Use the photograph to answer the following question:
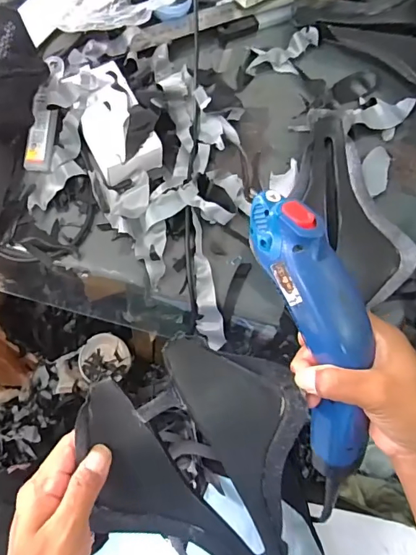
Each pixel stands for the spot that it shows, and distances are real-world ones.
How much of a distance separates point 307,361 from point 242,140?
29.3 cm

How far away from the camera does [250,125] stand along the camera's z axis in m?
0.515

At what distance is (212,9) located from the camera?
1.866ft

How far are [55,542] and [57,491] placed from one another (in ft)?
0.099

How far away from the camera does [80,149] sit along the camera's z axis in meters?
0.475

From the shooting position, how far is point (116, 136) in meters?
0.462

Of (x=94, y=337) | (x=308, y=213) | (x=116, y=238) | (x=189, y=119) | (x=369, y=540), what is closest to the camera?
(x=308, y=213)

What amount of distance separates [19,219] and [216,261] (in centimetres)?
20.5

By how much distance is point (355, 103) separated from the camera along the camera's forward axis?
0.545 m

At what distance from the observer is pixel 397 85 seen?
56.1 centimetres

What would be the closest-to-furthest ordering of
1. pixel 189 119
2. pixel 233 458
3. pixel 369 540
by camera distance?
1. pixel 233 458
2. pixel 189 119
3. pixel 369 540

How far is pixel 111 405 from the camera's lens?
0.953ft

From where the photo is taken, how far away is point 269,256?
0.301 m

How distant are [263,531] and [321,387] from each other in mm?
151

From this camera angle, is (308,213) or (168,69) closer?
(308,213)

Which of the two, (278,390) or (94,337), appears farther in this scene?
(94,337)

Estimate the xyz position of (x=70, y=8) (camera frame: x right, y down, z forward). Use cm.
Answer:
(-14.9, -28.6, 48.6)

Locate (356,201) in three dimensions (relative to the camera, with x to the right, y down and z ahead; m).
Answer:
(0.153, -0.078, 0.488)

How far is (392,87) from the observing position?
1.853 feet

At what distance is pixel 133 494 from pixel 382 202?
1.301ft

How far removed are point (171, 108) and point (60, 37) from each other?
0.144 metres

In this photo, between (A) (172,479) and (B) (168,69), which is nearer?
(A) (172,479)

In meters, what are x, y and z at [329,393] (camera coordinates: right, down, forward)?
(0.075, 0.073, 0.284)
